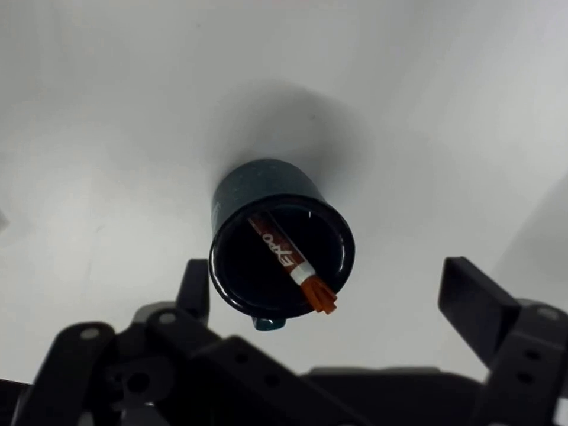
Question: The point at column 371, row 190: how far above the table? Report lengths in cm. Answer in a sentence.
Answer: It's 0cm up.

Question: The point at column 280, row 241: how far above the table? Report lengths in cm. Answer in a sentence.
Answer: It's 7cm up.

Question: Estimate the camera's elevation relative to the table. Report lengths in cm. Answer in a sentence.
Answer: The camera is at 34cm.

